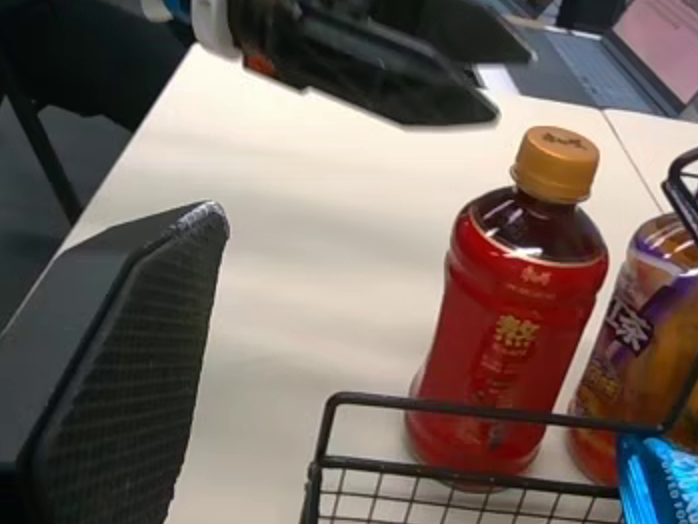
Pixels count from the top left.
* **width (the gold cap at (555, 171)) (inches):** 1.1
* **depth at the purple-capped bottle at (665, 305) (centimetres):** 32.0
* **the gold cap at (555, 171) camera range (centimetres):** 28.8
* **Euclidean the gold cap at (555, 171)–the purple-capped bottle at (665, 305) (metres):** 0.081
